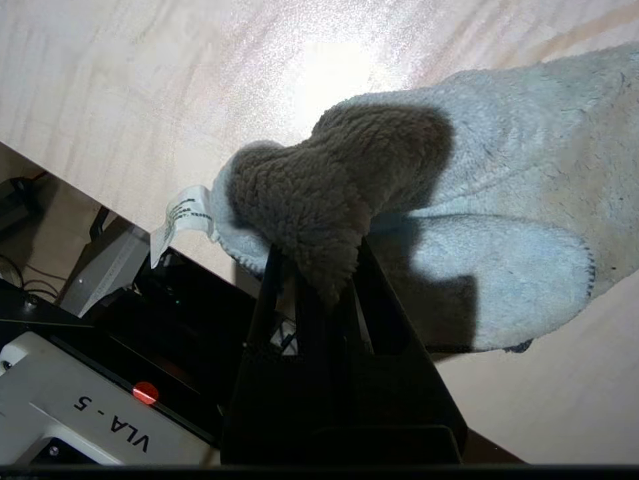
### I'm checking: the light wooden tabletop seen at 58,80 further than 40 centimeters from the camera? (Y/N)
N

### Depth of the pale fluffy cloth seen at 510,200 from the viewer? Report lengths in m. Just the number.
0.189

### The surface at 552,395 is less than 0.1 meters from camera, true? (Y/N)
N

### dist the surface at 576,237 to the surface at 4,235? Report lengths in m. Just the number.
1.352

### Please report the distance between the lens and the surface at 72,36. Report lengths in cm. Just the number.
22.8

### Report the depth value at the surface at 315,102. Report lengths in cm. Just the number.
23.0

